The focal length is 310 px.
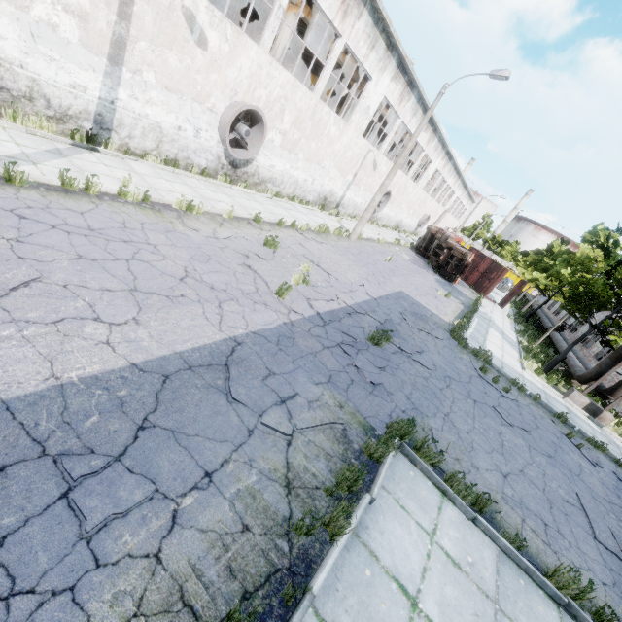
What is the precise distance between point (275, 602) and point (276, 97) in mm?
16821

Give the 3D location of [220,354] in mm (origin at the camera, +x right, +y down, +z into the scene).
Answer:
(-1543, 734, 5281)

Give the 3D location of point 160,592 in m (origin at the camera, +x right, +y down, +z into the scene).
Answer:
(-1.26, 2.37, 2.62)

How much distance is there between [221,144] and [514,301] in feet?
120

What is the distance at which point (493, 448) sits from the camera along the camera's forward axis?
735cm

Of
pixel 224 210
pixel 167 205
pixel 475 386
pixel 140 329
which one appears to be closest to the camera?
pixel 140 329

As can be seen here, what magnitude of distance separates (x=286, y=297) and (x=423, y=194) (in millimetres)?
35435

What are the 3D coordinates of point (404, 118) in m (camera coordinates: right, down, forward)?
(7.02, -14.44, 23.28)

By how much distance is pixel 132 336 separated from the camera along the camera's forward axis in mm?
4645

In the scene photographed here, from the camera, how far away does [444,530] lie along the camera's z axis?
183 inches

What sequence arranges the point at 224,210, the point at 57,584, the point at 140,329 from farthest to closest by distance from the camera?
the point at 224,210, the point at 140,329, the point at 57,584

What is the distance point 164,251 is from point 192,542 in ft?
19.2

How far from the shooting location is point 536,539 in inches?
217

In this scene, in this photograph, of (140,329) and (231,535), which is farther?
(140,329)

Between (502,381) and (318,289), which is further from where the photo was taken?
(502,381)

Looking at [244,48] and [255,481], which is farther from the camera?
[244,48]

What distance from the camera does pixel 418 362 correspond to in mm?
9188

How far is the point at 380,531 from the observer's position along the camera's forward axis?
4.11 metres

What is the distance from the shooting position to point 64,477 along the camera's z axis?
2908mm

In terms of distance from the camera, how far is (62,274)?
4.95 meters

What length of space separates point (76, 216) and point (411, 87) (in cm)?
2328

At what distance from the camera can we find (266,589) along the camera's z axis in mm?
2994

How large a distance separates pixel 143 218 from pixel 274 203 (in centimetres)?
978
